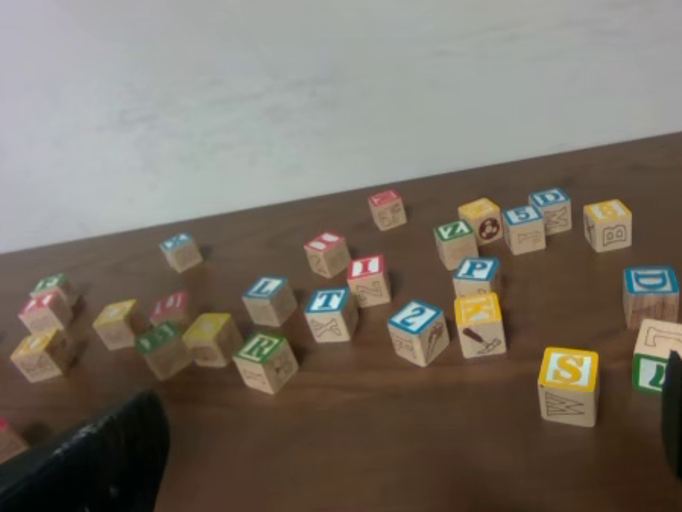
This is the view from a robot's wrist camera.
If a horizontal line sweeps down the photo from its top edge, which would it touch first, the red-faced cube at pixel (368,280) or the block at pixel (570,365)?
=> The red-faced cube
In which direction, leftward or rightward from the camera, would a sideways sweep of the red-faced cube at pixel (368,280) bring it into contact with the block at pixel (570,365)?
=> Rightward
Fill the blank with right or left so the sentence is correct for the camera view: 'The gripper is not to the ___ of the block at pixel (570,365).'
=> Right
